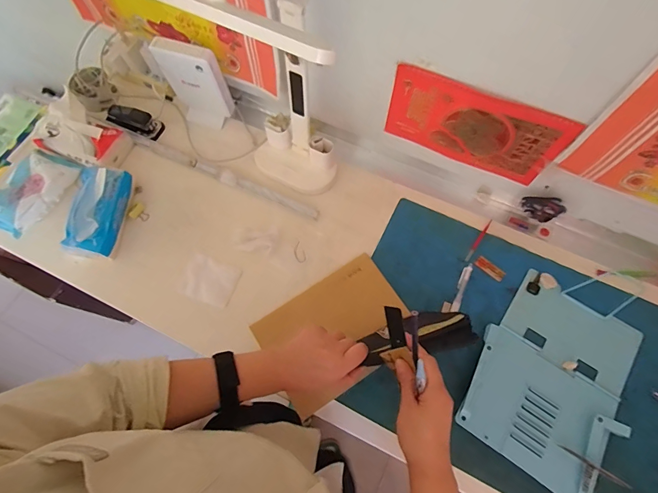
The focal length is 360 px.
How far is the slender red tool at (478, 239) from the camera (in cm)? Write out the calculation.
Edge pixels: (490, 219), (465, 262)
Actual size across the line of sight ≈ 9.4 cm
Apparent size = sqrt((490 - 465)^2 + (262 - 219)^2) = 50 px
Depth = focal length * actual size / apparent size = 360 * 9.4 / 50 = 67.7 cm
